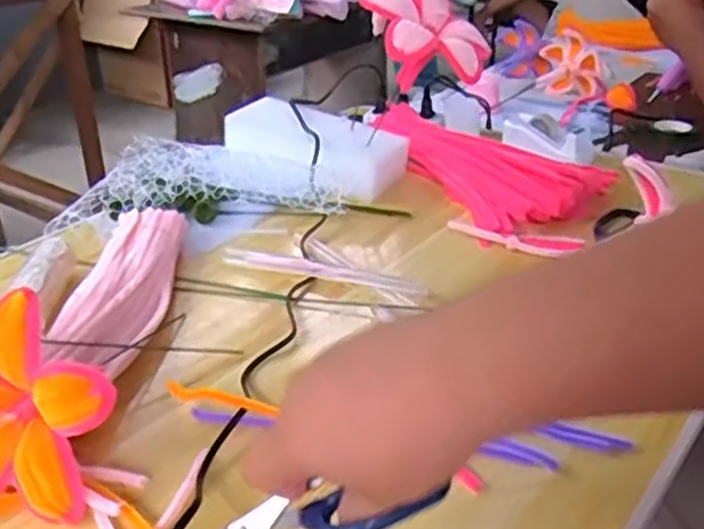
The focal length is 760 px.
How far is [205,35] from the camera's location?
2397 mm

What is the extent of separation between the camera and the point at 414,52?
2.154 ft

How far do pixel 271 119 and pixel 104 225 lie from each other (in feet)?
0.70

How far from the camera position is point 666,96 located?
114.2cm

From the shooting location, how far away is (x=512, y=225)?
70.9 cm

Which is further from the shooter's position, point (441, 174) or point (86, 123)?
point (86, 123)

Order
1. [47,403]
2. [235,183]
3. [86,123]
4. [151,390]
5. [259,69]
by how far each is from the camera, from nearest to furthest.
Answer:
[47,403]
[151,390]
[235,183]
[86,123]
[259,69]

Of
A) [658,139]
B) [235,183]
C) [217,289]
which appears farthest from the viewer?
[658,139]

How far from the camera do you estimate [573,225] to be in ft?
2.34

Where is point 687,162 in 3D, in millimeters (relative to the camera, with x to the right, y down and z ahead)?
(415, -126, 934)

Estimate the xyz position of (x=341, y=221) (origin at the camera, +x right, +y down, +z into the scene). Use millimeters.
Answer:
(-11, -45, 775)

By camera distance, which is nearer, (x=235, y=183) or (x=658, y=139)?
(x=235, y=183)

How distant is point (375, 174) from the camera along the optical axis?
30.74 inches

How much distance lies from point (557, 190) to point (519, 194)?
0.115 feet

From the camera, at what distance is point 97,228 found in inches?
28.30

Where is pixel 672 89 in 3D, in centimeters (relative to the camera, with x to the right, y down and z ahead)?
(47.6, -26.0, 112.2)

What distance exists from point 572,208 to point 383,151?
0.665 feet

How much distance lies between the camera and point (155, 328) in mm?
568

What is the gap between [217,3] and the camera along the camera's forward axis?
7.163 feet

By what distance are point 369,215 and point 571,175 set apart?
20.0 centimetres

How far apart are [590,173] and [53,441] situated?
517mm

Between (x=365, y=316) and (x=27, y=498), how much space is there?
0.28 m

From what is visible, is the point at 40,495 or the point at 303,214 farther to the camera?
the point at 303,214
